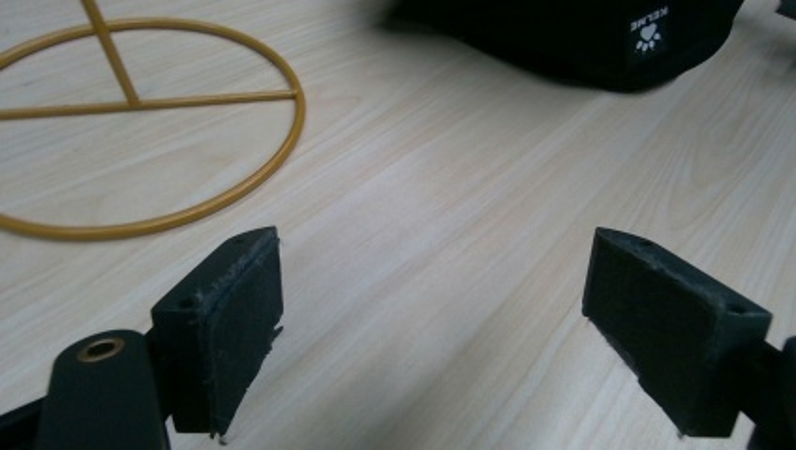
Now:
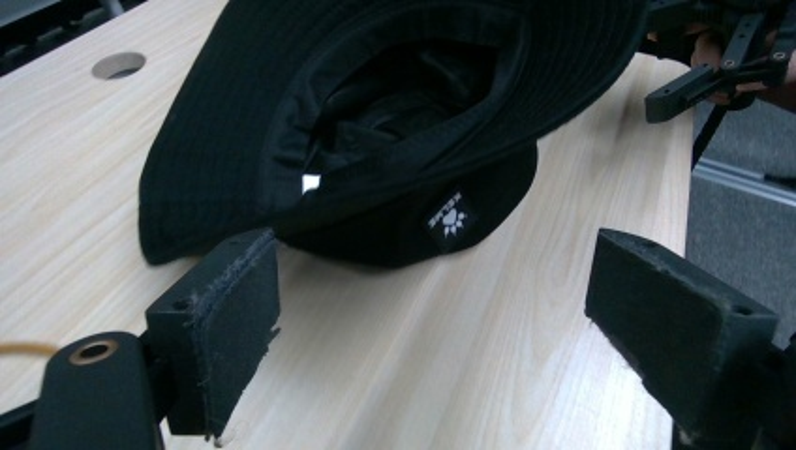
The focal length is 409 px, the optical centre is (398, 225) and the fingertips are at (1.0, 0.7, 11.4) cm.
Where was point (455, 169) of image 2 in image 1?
out of view
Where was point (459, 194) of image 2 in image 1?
[666, 8]
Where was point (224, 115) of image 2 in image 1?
out of view
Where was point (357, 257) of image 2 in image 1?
[528, 59]
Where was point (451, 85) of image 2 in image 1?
out of view
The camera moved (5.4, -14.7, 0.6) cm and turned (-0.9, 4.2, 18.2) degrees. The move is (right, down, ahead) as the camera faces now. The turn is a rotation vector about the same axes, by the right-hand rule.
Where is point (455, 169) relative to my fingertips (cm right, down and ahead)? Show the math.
Match in image 1: out of view, so can't triangulate
Estimated depth: about 14.1 cm
Right of the camera = (x - centre x) * depth / focal length = (455 - 398) * 14.1 / 409 = 2.0 cm
Down from the camera = (y - centre y) * depth / focal length = (169 - 225) * 14.1 / 409 = -1.9 cm
From the fingertips = (right, down, depth) - fingertips = (2.0, -1.9, 14.1) - (1.0, 0.7, 11.4) = (1.0, -2.6, 2.7) cm
Would the fingertips close on that exact spot? no
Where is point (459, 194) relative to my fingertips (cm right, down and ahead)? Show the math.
Match in image 1: (666, 8)
Lens distortion: small
Without the rotation = (666, 8) rotated by (0.9, -4.2, -18.2) degrees = (550, -58)
Shift in y = -58 - 194 = -252 px
Pixels from centre = -58 - 225 = -283 px
Depth = (focal length * move down - pixels from centre * move ahead) / shift = (409 * (-14.7) - (-283) * 0.6) / (-252) = (-6012.3 - (-169.8)) / (-252) = -5842.5 / (-252) = 23.2 cm
Right of the camera = (x - centre x) * depth / focal length = (459 - 398) * 23.2 / 409 = 3.5 cm
Down from the camera = (y - centre y) * depth / focal length = (194 - 225) * 23.2 / 409 = -1.8 cm
From the fingertips = (right, down, depth) - fingertips = (3.5, -1.8, 23.2) - (1.0, 0.7, 11.4) = (2.5, -2.5, 11.8) cm
Would the fingertips close on that exact spot? no
